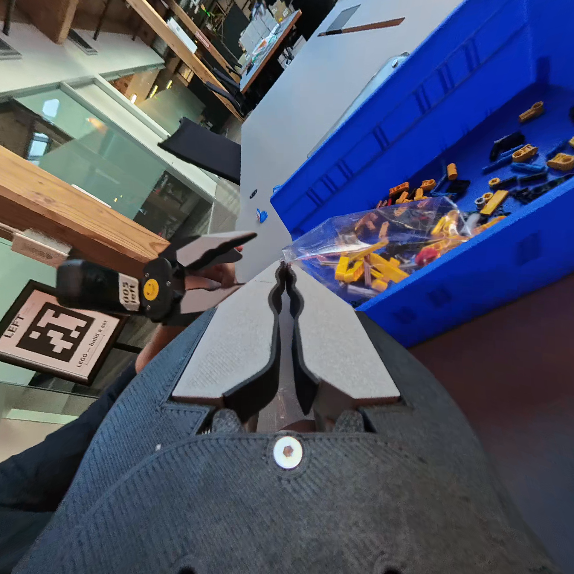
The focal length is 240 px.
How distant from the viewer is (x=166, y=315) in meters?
0.27

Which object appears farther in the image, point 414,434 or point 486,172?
point 486,172

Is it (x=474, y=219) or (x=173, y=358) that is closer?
(x=173, y=358)

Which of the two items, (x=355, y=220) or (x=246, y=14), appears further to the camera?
(x=246, y=14)

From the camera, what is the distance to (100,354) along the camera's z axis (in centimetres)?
79.6

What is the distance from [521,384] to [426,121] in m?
0.25

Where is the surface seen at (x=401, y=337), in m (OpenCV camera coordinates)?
(0.087, 0.038, 0.182)

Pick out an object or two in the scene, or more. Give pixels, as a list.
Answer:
- clear bag (382, 245)

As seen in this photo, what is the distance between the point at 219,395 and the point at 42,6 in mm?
6103

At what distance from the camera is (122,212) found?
330.5 centimetres

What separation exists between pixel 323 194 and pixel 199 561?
0.31 meters

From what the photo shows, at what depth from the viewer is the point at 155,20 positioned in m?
3.50

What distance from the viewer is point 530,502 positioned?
12.9 centimetres

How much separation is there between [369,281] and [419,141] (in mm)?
180

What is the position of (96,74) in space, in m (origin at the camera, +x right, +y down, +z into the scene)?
(-3.092, -3.451, 3.913)

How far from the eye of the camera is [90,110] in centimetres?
338.6

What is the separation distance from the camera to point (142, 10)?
3416 mm

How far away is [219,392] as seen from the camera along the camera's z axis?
6.5 cm
